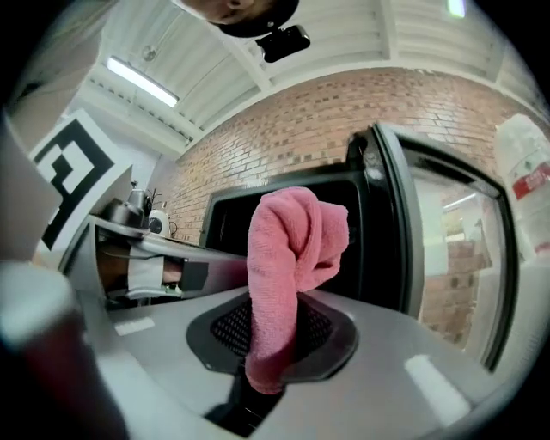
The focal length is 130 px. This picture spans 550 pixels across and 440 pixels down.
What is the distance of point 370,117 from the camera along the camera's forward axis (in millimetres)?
524

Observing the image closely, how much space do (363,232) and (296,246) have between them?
110mm

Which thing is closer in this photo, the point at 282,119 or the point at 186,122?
the point at 282,119

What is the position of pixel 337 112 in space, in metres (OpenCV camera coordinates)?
(0.377, -0.691, 0.635)

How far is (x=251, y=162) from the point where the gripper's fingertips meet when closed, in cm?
90.9

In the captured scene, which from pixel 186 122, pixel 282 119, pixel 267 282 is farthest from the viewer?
pixel 186 122

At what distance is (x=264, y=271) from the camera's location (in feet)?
0.237

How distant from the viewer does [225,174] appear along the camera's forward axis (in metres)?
0.991

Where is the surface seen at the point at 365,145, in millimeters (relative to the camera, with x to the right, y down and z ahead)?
(108, -93, 128)

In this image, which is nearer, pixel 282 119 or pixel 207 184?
pixel 282 119

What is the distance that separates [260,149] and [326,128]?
1.509 feet

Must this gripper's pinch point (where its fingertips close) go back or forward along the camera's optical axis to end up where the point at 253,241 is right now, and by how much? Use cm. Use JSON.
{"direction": "back", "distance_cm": 2.7}

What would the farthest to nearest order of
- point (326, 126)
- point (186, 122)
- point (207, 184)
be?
point (186, 122)
point (207, 184)
point (326, 126)

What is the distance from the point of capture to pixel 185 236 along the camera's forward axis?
109.3cm

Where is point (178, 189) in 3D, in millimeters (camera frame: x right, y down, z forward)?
(-1411, -455, 1561)

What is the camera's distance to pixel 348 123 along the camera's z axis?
58.4 centimetres

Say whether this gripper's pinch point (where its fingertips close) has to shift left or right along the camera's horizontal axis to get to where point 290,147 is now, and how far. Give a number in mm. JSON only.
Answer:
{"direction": "right", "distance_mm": 83}

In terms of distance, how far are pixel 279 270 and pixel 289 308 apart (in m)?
0.024

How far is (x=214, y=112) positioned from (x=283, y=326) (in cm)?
263.4

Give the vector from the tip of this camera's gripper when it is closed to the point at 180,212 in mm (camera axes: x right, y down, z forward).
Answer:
(-1130, -155, 1202)

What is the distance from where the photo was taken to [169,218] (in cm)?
146.0

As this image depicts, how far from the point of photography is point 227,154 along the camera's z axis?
1.083 m

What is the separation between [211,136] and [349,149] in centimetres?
197.5

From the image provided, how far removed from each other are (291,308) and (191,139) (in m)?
3.152

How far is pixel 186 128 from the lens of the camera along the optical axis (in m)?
1.782

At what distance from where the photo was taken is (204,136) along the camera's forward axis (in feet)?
5.511

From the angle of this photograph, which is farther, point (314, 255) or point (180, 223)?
point (180, 223)
